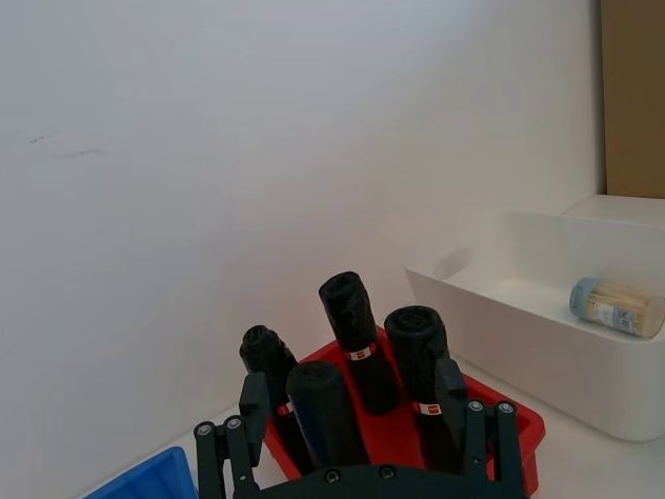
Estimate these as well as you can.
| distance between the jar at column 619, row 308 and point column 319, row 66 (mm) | 442 |
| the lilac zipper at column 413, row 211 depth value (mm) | Not in frame. |
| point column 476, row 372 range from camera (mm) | 471 |
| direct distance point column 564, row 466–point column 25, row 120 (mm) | 573 |
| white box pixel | column 500, row 331 |
